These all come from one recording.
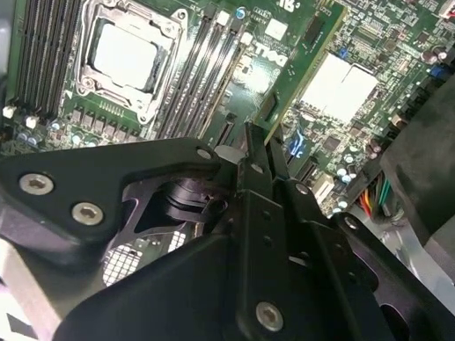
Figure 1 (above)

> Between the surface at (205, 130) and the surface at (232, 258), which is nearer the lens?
the surface at (232, 258)
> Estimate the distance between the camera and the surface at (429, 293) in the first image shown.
0.099 m
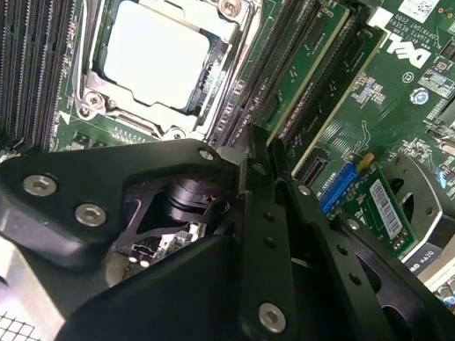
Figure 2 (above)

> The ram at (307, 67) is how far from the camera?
0.153 m
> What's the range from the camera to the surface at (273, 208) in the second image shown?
0.100 m
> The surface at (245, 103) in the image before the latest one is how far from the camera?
0.287 m
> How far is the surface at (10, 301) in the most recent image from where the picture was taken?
0.075 m
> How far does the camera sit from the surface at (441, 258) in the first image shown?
0.189 m
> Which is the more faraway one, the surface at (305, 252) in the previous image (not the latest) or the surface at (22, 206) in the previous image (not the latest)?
the surface at (305, 252) in the previous image (not the latest)
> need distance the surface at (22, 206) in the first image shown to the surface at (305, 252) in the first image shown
0.071 m
